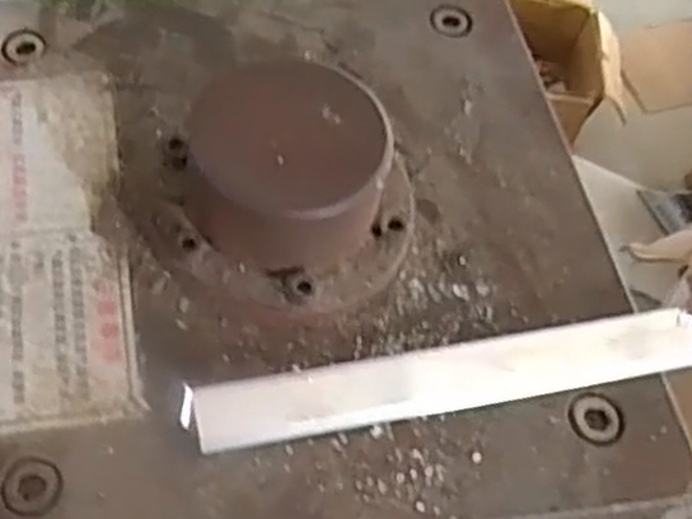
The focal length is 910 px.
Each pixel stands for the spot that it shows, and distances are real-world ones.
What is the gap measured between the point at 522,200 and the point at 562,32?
5.256ft

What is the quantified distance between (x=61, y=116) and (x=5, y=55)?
3.8cm

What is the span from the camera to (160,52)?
34.1 centimetres

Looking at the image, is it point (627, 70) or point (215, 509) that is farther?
point (627, 70)

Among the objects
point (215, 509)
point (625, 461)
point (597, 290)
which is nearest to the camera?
point (215, 509)

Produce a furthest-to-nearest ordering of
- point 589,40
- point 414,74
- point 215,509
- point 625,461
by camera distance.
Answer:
point 589,40 > point 414,74 > point 625,461 > point 215,509

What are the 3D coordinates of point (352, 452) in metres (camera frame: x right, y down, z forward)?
(0.002, 0.056, 0.272)

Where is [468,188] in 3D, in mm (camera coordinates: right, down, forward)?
(43, -25, 330)

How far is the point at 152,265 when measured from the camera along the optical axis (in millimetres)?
293

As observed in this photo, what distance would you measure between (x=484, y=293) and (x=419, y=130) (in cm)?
6.9

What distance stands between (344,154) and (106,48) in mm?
121

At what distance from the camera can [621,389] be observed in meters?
0.298

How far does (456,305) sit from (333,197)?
62 millimetres

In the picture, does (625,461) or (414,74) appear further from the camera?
(414,74)

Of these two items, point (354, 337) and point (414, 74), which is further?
point (414, 74)

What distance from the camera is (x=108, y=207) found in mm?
301

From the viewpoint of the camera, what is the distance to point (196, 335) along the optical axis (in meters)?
0.283

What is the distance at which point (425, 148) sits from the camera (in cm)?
33.7

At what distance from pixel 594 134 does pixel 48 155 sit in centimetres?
159.6

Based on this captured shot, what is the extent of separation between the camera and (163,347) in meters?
0.279

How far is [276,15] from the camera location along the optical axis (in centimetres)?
36.1

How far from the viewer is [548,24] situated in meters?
1.835

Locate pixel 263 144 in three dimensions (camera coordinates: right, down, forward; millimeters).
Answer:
(-24, -34, 268)
